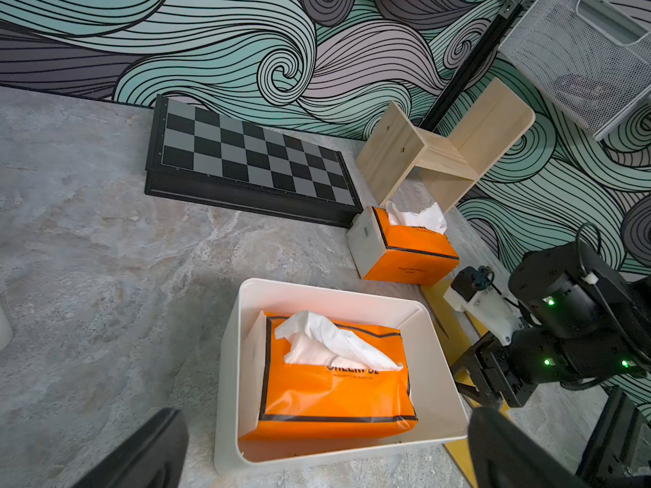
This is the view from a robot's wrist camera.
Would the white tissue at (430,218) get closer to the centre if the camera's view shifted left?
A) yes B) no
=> B
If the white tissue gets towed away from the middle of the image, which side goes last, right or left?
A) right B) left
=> B
